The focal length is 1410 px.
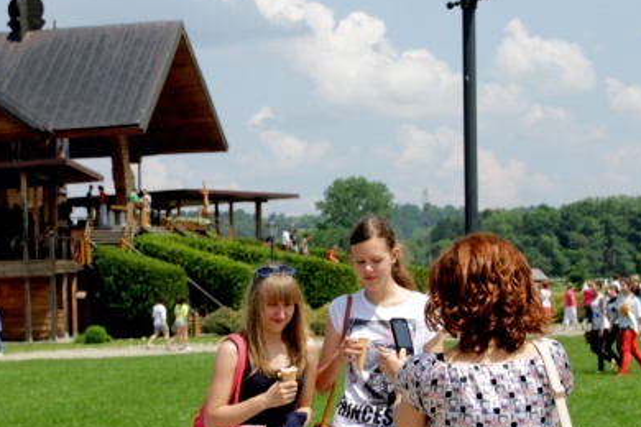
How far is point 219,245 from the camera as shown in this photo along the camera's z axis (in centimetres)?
5023

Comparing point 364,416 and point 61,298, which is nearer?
point 364,416

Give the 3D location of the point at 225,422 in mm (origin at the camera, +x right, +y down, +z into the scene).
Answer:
(-379, 842, 5646)

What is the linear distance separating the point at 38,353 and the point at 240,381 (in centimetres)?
3094

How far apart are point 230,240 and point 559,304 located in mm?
13145

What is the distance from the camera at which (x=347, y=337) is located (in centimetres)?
592

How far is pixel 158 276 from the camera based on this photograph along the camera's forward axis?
1745 inches

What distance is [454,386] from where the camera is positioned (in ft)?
12.8

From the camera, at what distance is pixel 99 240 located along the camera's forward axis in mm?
47857

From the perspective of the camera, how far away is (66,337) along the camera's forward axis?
4503 centimetres

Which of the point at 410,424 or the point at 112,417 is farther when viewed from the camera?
the point at 112,417

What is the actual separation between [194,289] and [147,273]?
261 cm

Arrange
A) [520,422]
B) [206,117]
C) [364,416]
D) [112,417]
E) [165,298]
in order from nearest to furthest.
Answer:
[520,422], [364,416], [112,417], [165,298], [206,117]

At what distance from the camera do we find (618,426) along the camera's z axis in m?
14.7

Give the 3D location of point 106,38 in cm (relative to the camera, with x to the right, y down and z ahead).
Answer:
(-802, -654, 5281)

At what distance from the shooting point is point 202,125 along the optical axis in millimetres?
57616

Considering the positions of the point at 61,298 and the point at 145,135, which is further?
the point at 145,135

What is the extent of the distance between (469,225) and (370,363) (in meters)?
2.54

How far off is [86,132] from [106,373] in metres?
23.5

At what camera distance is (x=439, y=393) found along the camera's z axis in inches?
155

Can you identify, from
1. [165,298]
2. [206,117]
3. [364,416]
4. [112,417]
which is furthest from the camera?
[206,117]

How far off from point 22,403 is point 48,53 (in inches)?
1325

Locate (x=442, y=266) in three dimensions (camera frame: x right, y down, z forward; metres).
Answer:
(0.35, 0.15, 4.02)
